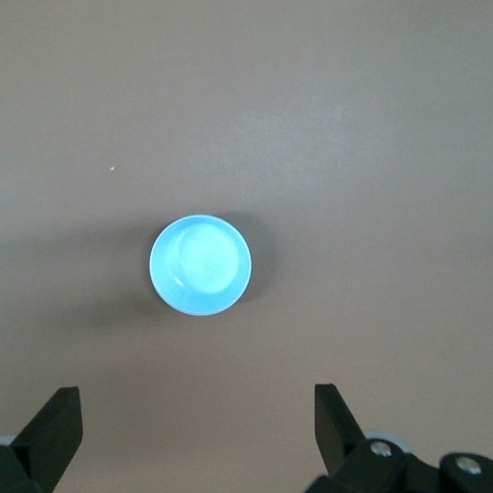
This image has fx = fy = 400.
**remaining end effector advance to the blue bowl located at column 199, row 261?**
35 cm

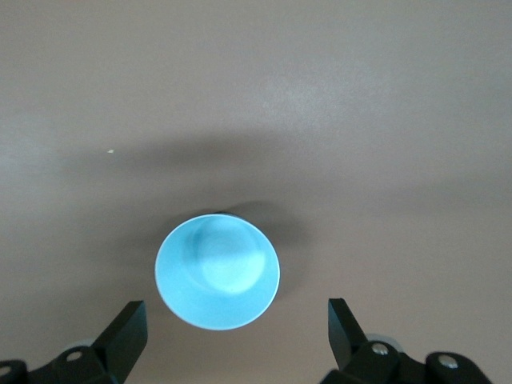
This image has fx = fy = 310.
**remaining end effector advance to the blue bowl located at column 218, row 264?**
18 cm

